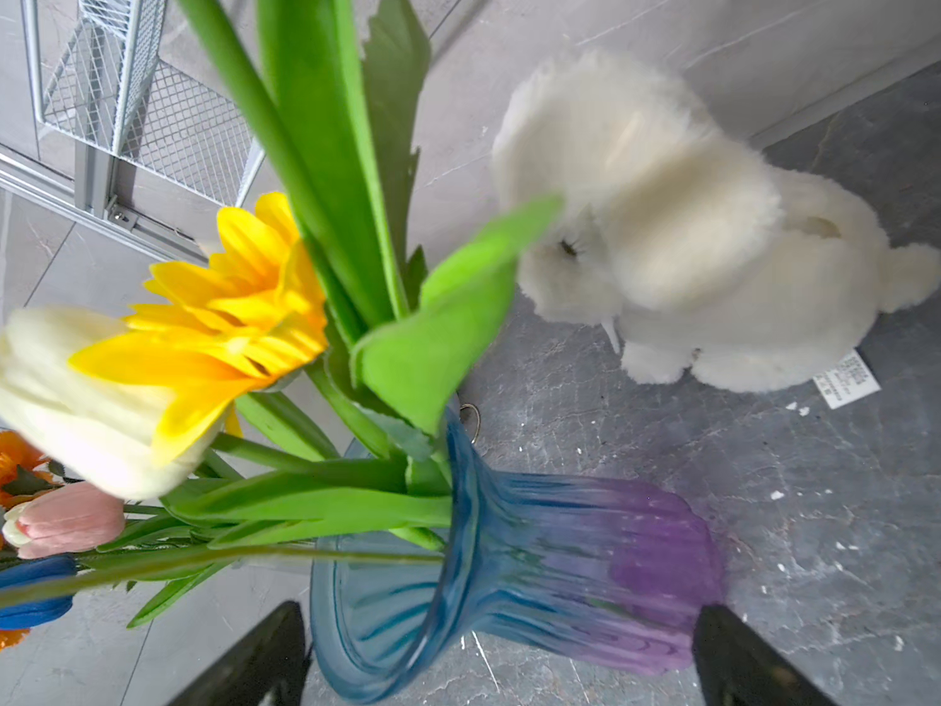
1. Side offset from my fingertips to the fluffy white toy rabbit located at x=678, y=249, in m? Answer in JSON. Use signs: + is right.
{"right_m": 0.062}
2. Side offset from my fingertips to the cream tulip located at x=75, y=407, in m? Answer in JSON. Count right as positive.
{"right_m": -0.082}
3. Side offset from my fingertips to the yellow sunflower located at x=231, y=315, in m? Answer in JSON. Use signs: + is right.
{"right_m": -0.060}
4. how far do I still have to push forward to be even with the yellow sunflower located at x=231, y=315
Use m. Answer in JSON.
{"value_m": 0.024}
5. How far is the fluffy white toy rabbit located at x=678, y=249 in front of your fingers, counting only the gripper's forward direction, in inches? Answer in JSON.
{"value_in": 3.9}
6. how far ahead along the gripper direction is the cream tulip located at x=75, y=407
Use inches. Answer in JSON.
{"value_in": 0.2}
